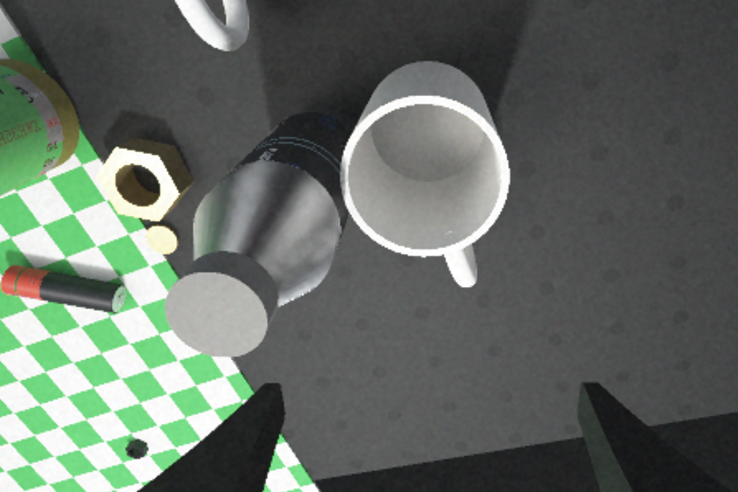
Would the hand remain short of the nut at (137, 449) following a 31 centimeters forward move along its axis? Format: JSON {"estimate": false}
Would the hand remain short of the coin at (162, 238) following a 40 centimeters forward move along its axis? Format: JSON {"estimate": false}
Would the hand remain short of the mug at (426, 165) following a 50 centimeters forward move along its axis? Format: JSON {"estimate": false}
